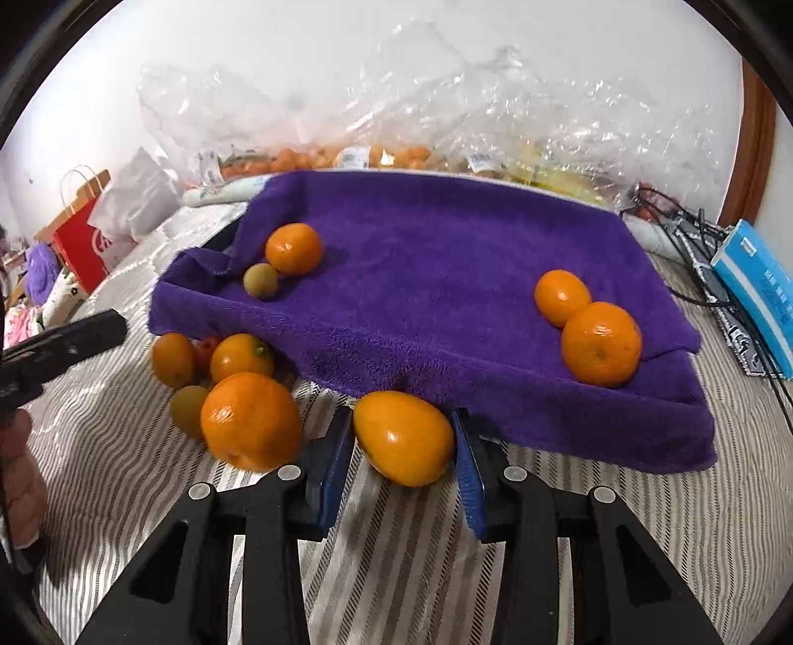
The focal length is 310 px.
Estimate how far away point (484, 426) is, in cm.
12.6
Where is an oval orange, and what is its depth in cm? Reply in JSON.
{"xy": [402, 436], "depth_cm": 9.9}
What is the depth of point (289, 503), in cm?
6.8
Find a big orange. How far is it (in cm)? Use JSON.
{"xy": [250, 421], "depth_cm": 9.9}
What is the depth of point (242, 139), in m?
0.32
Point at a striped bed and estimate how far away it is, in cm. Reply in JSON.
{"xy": [396, 555], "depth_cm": 9.6}
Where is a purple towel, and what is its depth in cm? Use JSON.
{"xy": [421, 258], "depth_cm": 21.5}
